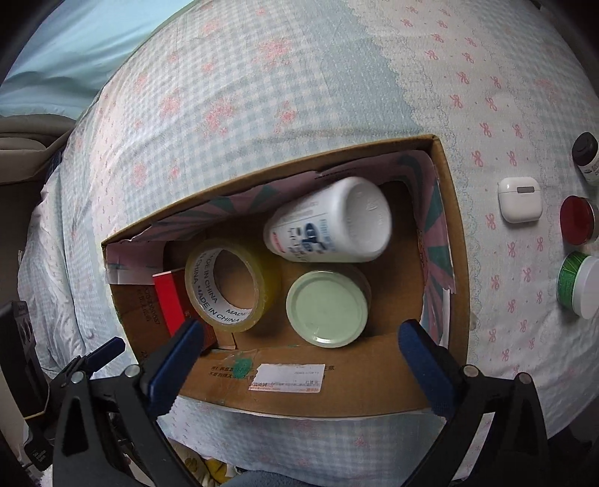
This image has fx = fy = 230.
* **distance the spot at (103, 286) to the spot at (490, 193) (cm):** 67.4
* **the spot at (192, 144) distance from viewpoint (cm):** 24.1
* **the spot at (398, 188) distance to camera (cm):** 18.2
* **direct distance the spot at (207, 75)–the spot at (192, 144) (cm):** 10.7
